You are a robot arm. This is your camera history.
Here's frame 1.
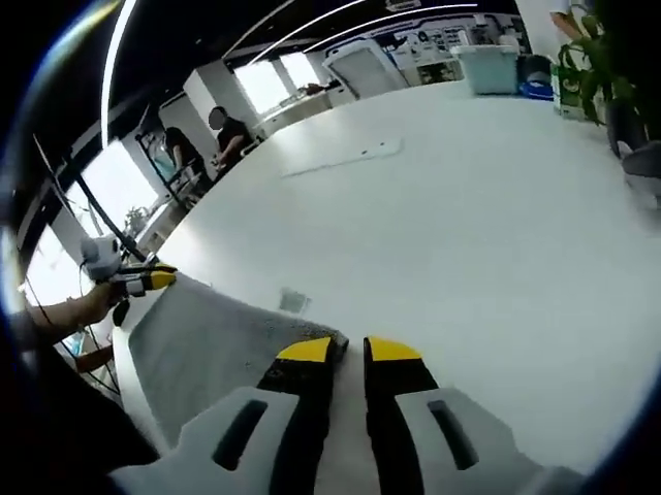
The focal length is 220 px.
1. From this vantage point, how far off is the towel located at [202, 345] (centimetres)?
Around 16.8 centimetres
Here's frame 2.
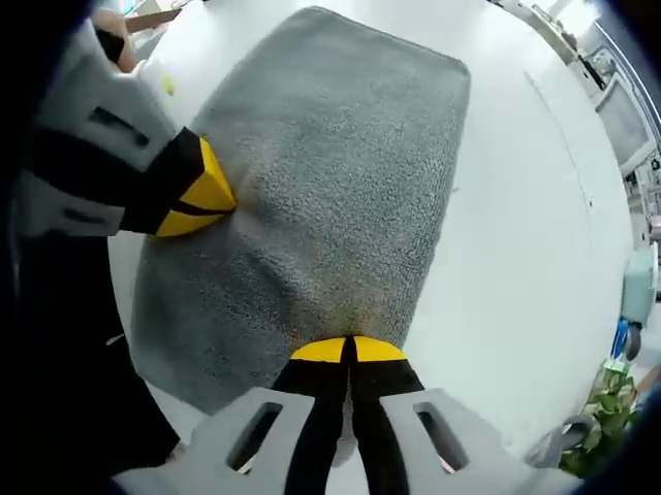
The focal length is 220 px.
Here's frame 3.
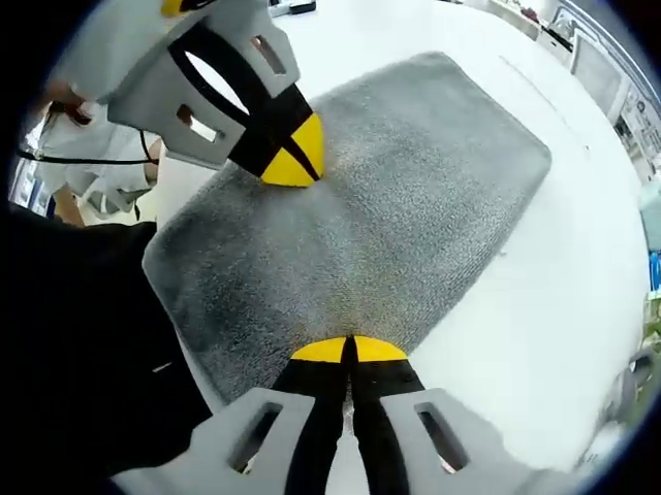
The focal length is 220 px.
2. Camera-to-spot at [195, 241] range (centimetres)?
Around 13.6 centimetres
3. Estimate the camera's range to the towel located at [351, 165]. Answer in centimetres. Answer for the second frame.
Around 12.3 centimetres
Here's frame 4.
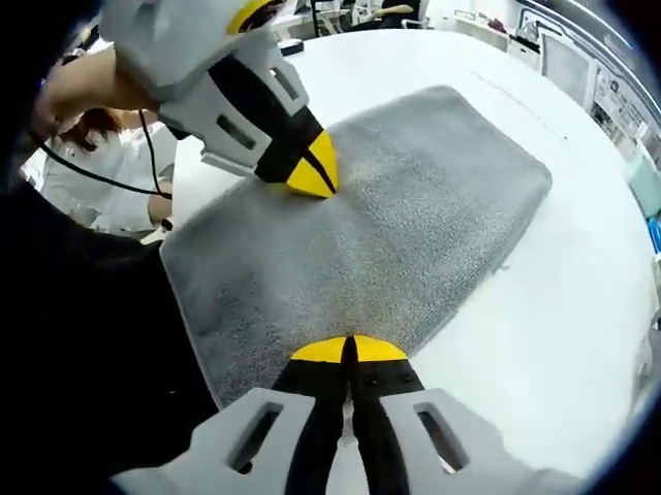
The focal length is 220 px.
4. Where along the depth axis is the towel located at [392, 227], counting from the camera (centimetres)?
Around 14.6 centimetres
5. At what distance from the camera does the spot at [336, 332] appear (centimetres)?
Around 12.0 centimetres
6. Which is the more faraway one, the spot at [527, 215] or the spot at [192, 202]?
The spot at [192, 202]
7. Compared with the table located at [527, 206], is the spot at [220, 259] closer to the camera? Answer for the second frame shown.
Yes
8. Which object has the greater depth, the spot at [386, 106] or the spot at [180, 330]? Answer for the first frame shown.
The spot at [386, 106]
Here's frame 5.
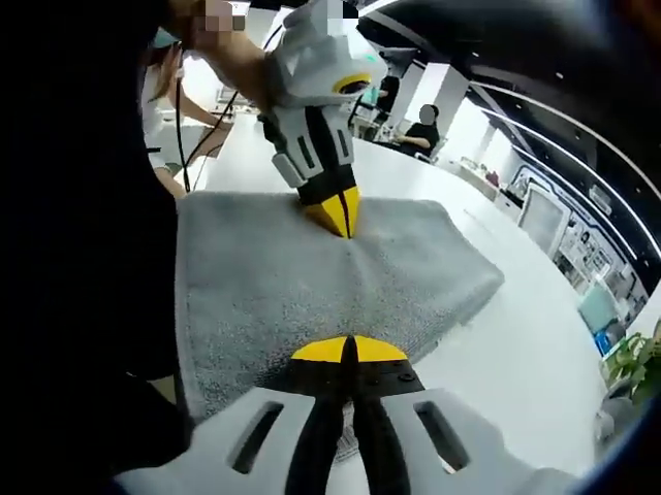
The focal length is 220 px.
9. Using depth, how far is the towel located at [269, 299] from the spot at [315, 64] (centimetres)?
Around 14.9 centimetres
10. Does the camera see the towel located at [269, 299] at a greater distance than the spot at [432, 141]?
No
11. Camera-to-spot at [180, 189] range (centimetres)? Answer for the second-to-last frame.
Around 20.3 centimetres
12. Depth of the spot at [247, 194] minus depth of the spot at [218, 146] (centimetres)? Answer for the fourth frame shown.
Around 8.1 centimetres
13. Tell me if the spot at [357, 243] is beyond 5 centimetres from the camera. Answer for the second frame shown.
Yes
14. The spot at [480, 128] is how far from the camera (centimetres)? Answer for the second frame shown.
Around 14.1 centimetres
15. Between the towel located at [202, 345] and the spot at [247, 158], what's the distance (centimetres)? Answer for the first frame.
Around 82.8 centimetres
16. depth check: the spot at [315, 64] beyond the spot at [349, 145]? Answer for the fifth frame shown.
No
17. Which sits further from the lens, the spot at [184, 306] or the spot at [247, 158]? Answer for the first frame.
The spot at [247, 158]
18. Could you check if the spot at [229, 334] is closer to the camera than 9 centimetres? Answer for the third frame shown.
No
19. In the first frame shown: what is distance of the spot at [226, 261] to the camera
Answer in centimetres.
Around 27.4 centimetres
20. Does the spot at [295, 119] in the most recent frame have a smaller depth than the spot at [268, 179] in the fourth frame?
No
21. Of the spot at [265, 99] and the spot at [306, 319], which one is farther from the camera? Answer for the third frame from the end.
The spot at [306, 319]
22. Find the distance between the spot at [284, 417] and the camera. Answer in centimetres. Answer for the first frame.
Around 5.0 centimetres
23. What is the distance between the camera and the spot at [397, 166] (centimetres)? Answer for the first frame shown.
Around 26.4 centimetres
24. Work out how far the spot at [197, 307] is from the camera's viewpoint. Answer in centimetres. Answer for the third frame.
Around 12.4 centimetres
